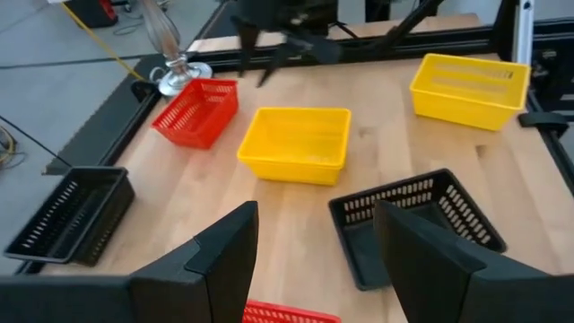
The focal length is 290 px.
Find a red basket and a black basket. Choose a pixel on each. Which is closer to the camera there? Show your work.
Red basket: at (192, 121), depth ≈ 60.0 cm
Black basket: at (65, 236), depth ≈ 45.3 cm
Comparison: 45.3 < 60.0
Closer to the camera: black basket
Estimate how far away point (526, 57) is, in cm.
49.2
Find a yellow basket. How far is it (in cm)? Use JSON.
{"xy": [467, 90], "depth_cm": 51.2}
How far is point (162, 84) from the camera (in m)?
0.648
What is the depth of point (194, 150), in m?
0.544
